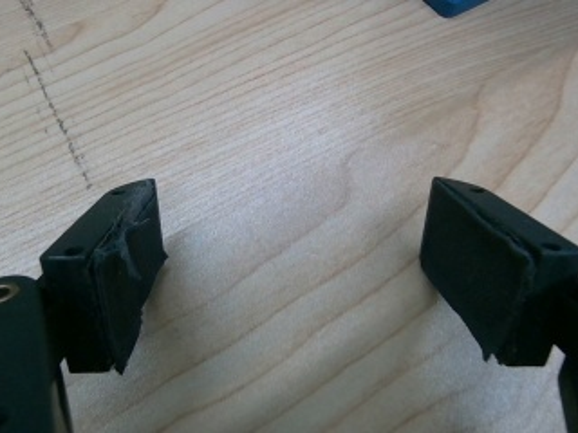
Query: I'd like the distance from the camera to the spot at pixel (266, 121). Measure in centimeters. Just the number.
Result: 12.6
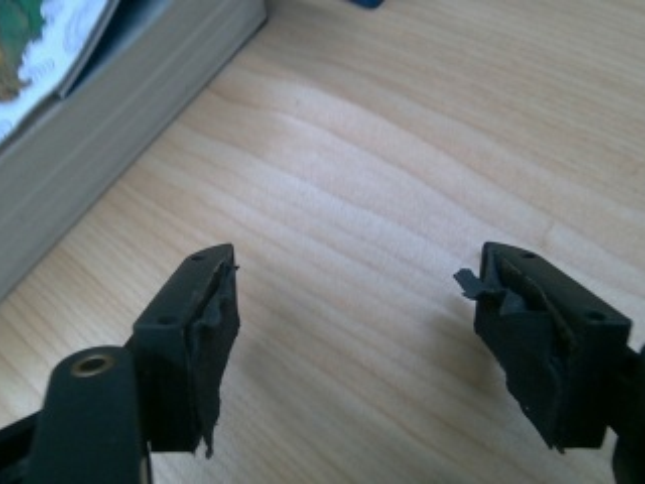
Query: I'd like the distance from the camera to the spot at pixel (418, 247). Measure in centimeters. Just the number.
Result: 12.2
